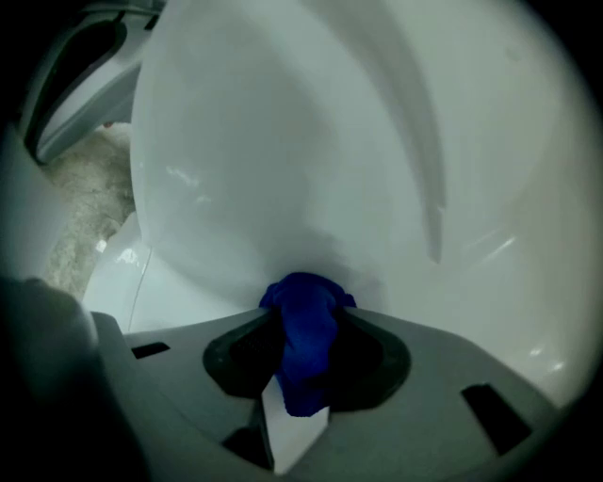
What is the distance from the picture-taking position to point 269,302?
0.105 meters

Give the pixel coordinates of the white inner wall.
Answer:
[311,170]

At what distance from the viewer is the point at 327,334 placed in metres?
0.077

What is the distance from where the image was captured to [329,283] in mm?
100

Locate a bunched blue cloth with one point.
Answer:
(303, 344)
